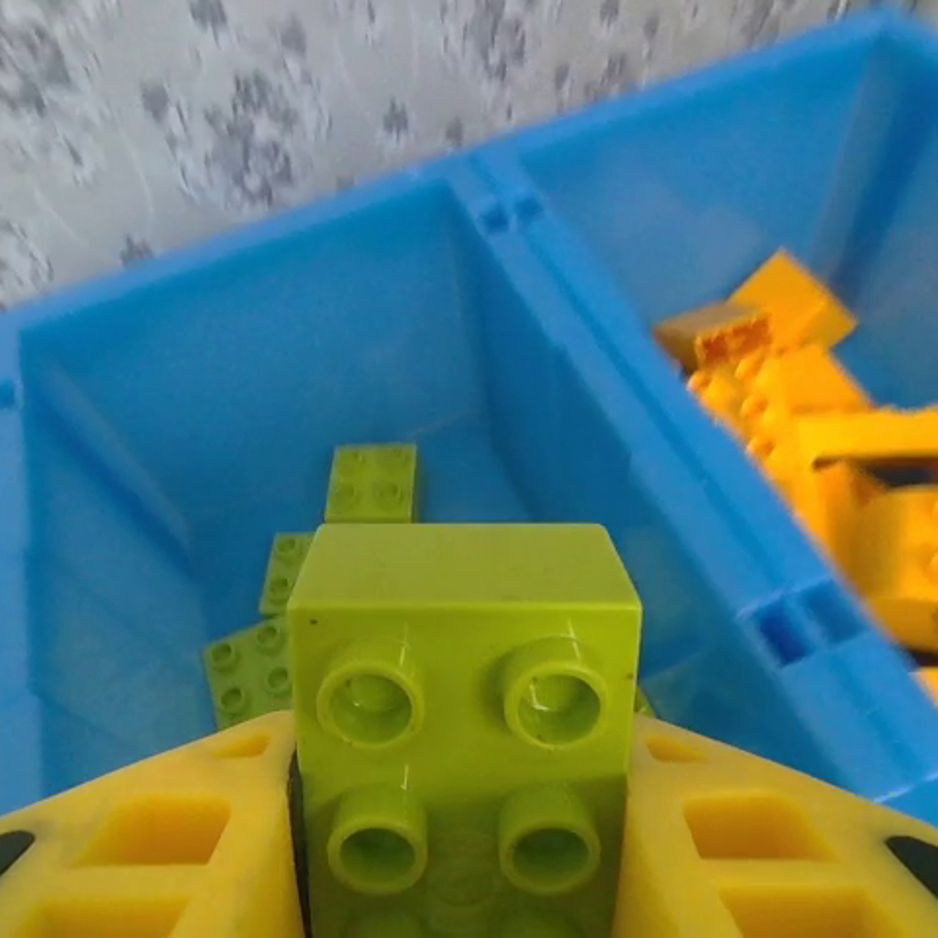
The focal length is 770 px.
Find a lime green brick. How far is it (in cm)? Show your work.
Position in the image: (464, 653)
Edges: (298, 730), (630, 730)
Size in pixels = 630 - 298 = 332 px
Real size ≈ 3.1 cm
Distance from the camera = focal length · real size / size in pixels = 770 · 3.1 / 332 = 7.2 cm
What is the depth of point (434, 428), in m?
0.307
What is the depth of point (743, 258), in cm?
30.3
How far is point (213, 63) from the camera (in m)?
0.255
